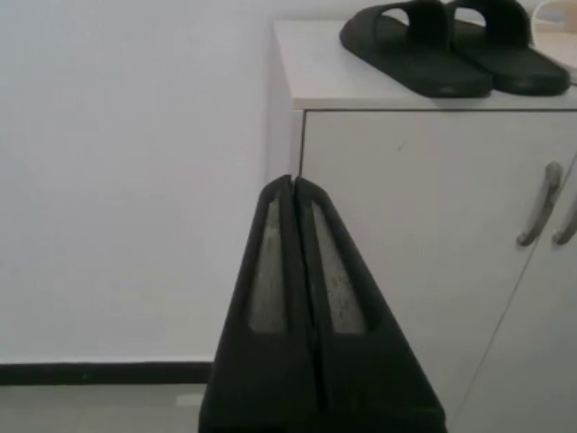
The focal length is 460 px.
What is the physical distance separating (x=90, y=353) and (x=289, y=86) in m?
0.641

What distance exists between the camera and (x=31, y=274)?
0.654 metres

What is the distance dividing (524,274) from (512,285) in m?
0.014

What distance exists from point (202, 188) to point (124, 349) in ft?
1.139

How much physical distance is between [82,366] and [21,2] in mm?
577

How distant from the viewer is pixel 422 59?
0.346m

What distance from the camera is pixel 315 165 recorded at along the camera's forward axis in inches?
12.92

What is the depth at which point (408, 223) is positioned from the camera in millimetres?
371

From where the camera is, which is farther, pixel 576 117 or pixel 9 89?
pixel 9 89

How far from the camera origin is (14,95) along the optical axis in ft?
1.673

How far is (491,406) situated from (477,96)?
389 millimetres

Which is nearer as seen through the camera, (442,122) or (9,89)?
(442,122)

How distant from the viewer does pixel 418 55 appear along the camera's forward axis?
1.168 ft

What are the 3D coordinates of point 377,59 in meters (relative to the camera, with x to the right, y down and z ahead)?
(0.066, -0.119, 0.356)

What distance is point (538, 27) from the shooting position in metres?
0.414

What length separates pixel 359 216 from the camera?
14.16 inches

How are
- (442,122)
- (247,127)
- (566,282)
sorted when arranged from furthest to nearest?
(247,127) > (566,282) > (442,122)

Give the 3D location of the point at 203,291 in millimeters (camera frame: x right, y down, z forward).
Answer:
(-132, 115, 704)

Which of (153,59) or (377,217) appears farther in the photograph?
(153,59)

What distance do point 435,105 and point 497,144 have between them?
0.061 metres

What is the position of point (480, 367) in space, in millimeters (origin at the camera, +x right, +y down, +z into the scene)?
(199, 158, 497)

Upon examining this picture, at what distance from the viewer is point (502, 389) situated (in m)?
0.526

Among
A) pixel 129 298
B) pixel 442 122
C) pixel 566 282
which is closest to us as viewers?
pixel 442 122
